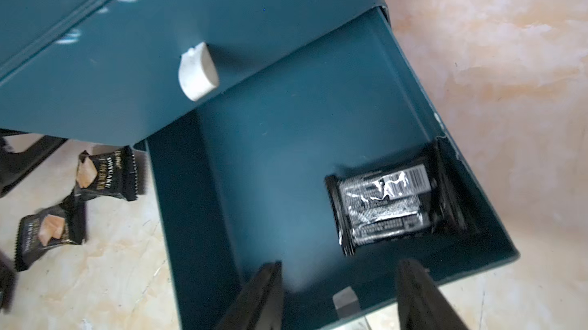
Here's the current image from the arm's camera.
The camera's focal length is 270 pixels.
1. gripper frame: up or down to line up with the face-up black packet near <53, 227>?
down
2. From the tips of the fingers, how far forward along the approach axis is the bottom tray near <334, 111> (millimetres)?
~142 millimetres
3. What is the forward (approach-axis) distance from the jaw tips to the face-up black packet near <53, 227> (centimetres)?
~14.0 centimetres
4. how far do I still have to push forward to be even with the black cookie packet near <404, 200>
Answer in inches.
~3.0 inches
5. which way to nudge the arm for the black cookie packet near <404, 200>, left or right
right
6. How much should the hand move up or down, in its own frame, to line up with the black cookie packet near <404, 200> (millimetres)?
down: 30 millimetres
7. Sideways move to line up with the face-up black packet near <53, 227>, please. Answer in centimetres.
left: 28.8 centimetres
